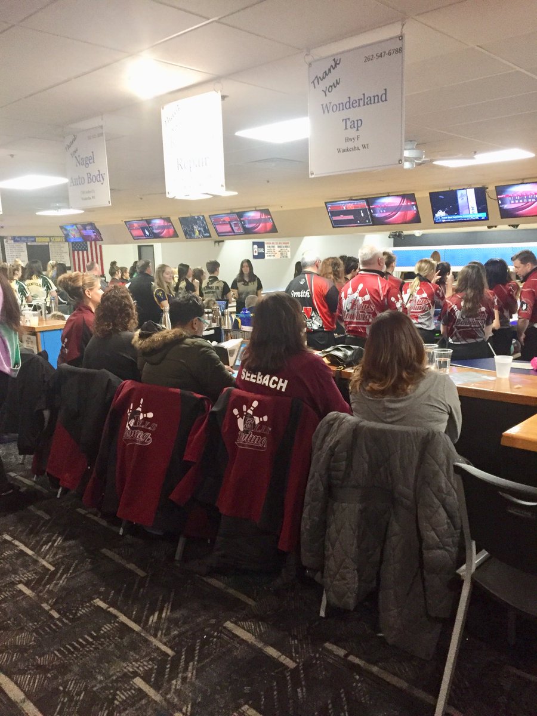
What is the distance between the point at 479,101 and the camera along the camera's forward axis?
3926 mm

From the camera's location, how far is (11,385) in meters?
3.37

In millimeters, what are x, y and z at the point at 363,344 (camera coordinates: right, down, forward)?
(766, -109, 4508)

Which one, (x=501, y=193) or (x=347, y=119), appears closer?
(x=347, y=119)

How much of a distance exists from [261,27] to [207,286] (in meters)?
6.07

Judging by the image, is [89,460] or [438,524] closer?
[438,524]

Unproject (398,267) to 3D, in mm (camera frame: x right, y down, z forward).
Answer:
(2677, -1868, 11430)

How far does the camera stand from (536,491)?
139 cm

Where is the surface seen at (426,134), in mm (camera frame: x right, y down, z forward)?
(1393, -1972, 4914)

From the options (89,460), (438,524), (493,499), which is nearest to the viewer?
(493,499)

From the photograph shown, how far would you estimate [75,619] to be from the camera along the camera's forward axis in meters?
2.29

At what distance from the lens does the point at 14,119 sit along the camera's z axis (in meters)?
4.34

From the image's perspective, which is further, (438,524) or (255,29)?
(255,29)

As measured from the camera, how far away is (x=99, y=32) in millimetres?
2637

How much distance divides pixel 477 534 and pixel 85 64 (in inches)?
121

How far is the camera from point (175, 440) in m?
2.52

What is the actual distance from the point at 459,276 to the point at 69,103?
3.09 metres

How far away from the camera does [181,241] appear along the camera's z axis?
14.1 meters

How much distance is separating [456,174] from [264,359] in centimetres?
580

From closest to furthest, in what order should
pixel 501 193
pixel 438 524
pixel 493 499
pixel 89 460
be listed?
1. pixel 493 499
2. pixel 438 524
3. pixel 89 460
4. pixel 501 193

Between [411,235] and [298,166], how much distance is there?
22.7 feet

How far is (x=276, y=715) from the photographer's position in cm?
179

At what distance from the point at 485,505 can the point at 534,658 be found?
2.88 feet
